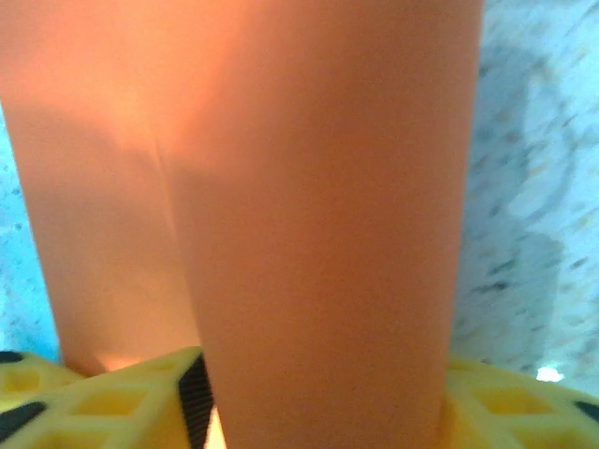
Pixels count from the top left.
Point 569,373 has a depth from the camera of 3.2 inches.
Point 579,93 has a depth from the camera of 2.6 inches.
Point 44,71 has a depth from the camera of 4.1 inches.
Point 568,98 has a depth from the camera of 2.7 inches.
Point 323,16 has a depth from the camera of 1.8 inches.
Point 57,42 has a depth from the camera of 3.9 inches.
